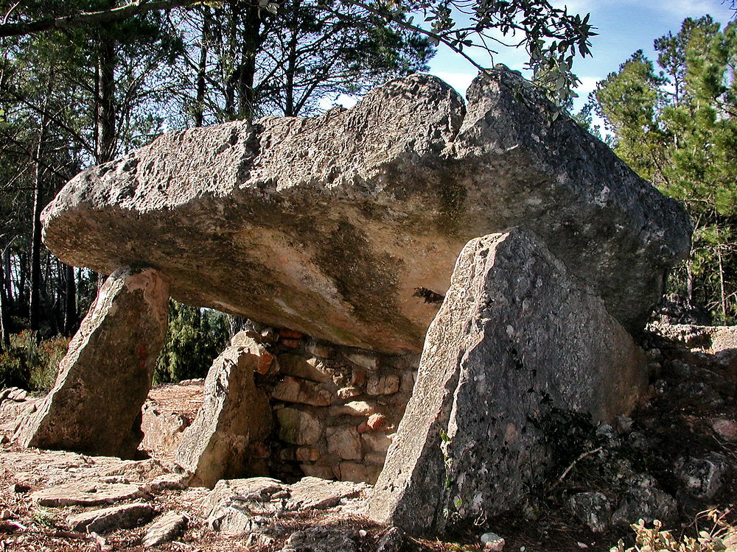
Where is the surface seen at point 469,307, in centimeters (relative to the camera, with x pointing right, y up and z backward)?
(42, -13, -282)

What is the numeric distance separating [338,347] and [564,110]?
2.91 meters

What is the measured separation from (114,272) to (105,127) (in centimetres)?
589

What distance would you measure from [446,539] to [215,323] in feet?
35.4

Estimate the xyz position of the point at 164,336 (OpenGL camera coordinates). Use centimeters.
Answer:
(-146, -44, -483)

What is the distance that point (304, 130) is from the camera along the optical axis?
11.4 feet

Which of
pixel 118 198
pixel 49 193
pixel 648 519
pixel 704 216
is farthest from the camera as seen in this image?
pixel 49 193

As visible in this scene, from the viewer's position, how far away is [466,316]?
280 centimetres

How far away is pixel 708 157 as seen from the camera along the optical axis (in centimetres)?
1040

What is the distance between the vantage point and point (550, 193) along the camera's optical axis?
9.96 ft

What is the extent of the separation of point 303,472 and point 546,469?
109 inches

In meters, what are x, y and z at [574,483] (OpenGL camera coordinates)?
(0.86, -0.87, -2.82)

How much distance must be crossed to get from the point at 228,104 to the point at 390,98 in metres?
6.89

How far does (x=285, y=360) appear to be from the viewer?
17.9 feet

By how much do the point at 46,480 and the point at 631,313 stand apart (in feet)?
10.8

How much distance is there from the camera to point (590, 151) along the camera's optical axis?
3.17m

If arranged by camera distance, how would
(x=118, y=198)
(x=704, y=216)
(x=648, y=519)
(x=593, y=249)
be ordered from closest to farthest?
(x=648, y=519), (x=593, y=249), (x=118, y=198), (x=704, y=216)

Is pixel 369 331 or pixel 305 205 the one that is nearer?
pixel 305 205

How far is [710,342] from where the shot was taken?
454 cm

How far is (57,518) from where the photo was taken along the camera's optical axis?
2.92 meters

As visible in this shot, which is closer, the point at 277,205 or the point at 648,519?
the point at 648,519

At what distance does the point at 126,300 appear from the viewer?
14.9 ft

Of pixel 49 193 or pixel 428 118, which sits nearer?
pixel 428 118
